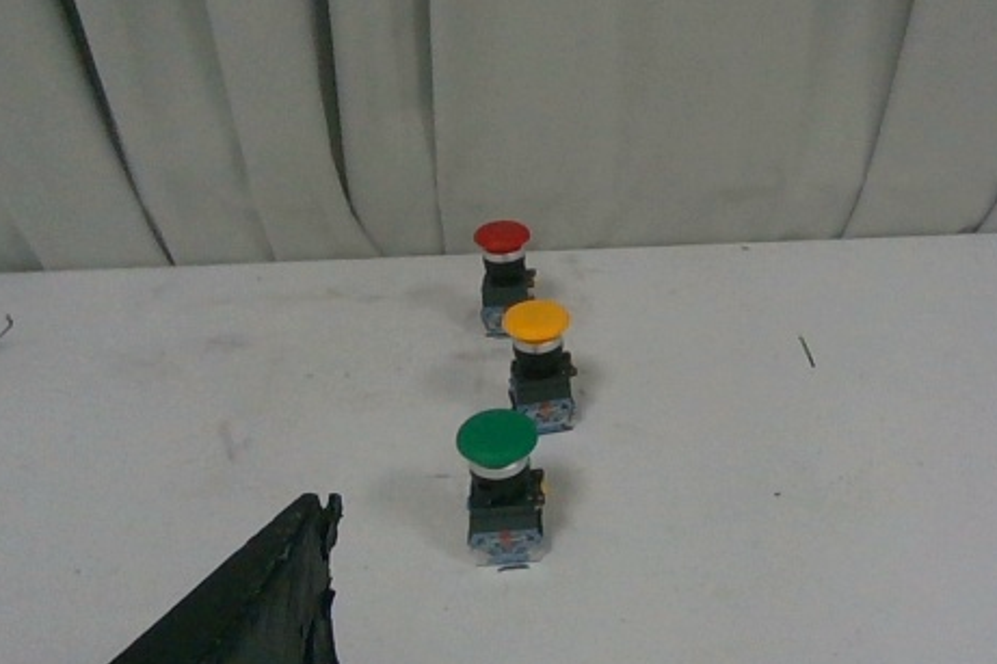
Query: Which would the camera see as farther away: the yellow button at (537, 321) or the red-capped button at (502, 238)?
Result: I'd go with the red-capped button.
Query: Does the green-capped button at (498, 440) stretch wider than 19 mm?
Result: yep
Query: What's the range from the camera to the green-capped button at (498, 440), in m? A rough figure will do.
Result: 0.40 m or so.
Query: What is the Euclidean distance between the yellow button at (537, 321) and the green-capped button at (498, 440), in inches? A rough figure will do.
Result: ~4 in
